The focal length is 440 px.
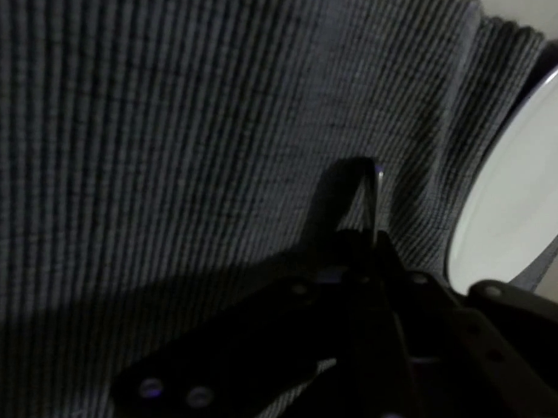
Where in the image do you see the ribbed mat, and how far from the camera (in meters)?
[142, 142], 0.104 meters

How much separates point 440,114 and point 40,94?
12.5cm

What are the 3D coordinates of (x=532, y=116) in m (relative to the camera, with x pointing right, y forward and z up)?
(0.107, 0.187, 0.039)

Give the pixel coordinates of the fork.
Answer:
[373,191]

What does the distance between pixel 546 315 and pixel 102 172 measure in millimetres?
111

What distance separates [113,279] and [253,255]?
43 millimetres

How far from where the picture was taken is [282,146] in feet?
0.416

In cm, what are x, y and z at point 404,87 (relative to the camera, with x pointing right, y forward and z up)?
(4.3, 15.1, 4.1)

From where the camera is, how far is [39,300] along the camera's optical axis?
0.110 meters

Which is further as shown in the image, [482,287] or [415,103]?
[415,103]

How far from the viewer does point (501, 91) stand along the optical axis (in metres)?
0.160

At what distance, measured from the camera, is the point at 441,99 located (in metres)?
0.155

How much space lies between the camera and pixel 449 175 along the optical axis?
173 mm

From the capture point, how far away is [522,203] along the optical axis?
0.749ft

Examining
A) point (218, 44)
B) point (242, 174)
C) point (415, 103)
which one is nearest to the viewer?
point (218, 44)

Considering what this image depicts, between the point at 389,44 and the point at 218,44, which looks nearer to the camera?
the point at 218,44

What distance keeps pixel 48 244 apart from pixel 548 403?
10.5 cm

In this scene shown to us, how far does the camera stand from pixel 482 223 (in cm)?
21.0

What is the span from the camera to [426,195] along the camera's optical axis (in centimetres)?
16.8
